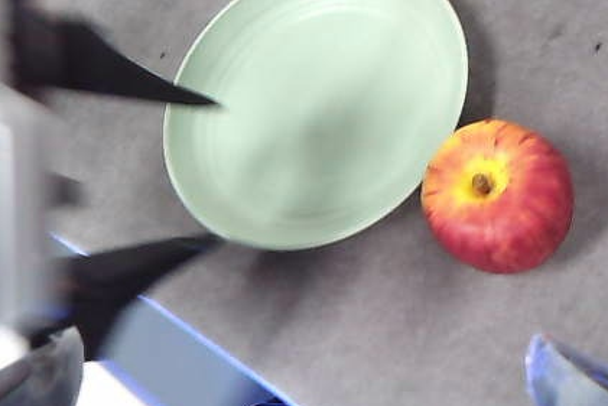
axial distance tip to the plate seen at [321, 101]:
12.2 in
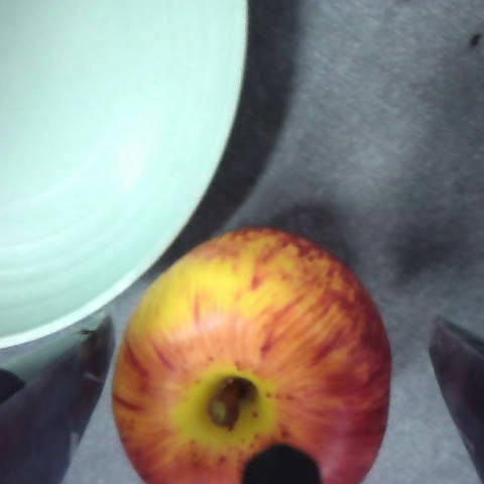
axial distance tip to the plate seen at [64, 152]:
1.9 in
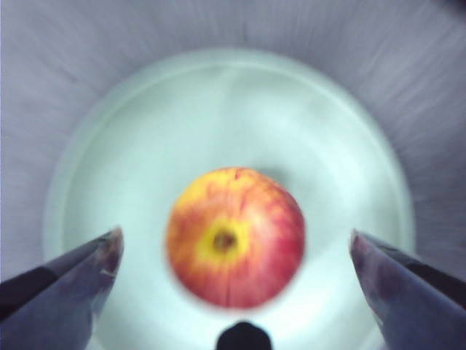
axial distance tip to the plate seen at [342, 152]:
2.8 in
